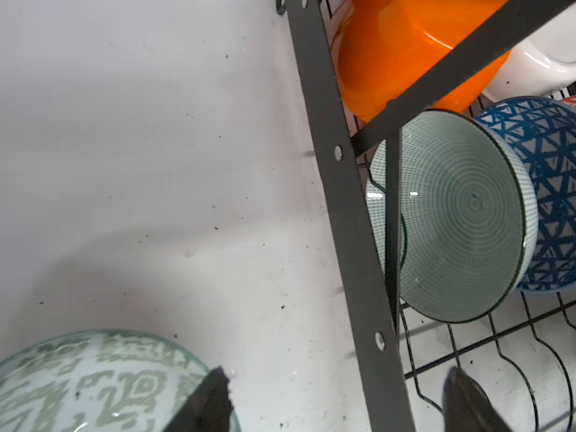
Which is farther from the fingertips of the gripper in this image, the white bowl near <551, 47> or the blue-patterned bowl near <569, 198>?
the white bowl
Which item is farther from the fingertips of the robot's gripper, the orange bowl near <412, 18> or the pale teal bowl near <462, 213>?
the orange bowl
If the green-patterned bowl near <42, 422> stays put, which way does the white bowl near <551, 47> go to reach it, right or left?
left
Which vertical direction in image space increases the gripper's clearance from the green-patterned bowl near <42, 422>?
up
